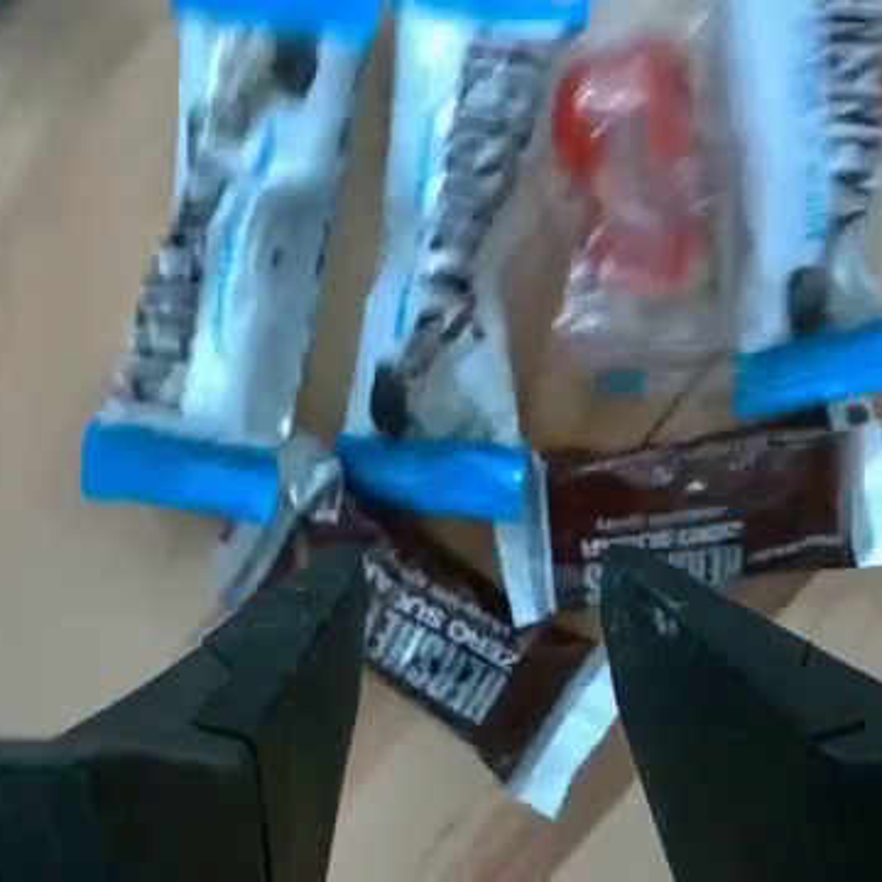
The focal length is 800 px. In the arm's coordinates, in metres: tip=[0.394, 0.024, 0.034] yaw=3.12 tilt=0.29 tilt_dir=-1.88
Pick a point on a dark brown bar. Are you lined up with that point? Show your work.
Dark brown bar: pixel (452, 667)
Spot straight below the gripper: (462, 543)
Offset right in the image ≈ -0.003 m
Offset up in the image ≈ -0.021 m
Image right, in the arm's axes = (cos(yaw), sin(yaw)) = (cos(3.12), sin(3.12)) = (-1.000, 0.022)
Image up, in the arm's axes = (-sin(yaw), cos(yaw)) = (-0.022, -1.000)
Move = offset right * image right + offset up * image up = -0.003 * (-1.000, 0.022) + (-0.021) * (-0.022, -1.000) = (0.003, 0.021) m
Goal = tip + move = (0.394, 0.024) + (0.003, 0.021) = (0.397, 0.045) m
Distance to move = sqrt(0.003^2 + 0.021^2) = 0.021 m
Lined up (within 0.02 m)? 0.021 >= 0.02, so no
